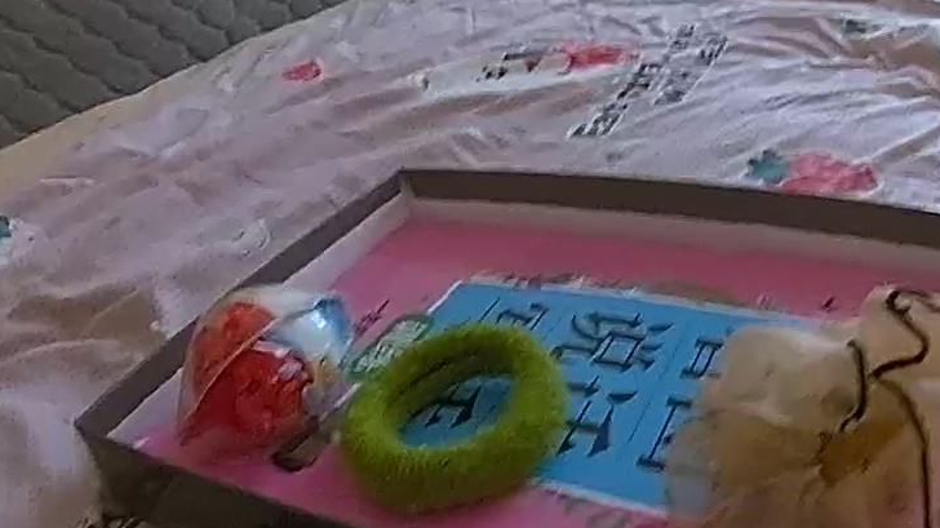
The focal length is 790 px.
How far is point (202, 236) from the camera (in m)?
0.43
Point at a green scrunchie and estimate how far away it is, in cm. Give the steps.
Pixel: (492, 461)
Edge pixels: (345, 457), (562, 380)
Span in the image = √((562 − 345)² + (457 − 380)²) = 230 px
True span ≈ 7.2 cm
Depth = focal length × true span / span in the image = 790 × 7.2 / 230 = 24.7 cm
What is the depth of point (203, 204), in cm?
46.4
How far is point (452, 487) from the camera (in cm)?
22.9
